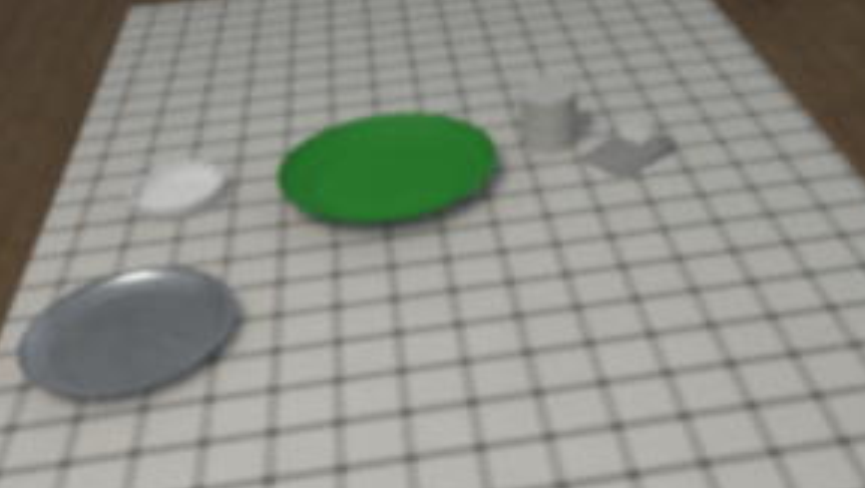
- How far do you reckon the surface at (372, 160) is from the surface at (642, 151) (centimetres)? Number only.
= 23.6
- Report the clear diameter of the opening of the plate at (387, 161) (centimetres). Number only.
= 18.2
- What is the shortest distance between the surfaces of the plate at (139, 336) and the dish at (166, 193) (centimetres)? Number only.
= 8.2
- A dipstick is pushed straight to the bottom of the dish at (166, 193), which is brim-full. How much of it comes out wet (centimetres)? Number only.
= 1.3
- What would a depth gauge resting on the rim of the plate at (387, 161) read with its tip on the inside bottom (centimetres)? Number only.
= 1.8
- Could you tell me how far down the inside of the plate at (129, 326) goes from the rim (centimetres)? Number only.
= 0.9
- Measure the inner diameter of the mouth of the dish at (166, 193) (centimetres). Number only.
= 7.5
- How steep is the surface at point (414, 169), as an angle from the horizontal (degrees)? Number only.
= 0
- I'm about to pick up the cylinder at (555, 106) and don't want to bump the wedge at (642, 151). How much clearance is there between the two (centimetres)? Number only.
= 1.8
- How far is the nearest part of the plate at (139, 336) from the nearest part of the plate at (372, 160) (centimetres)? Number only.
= 9.4
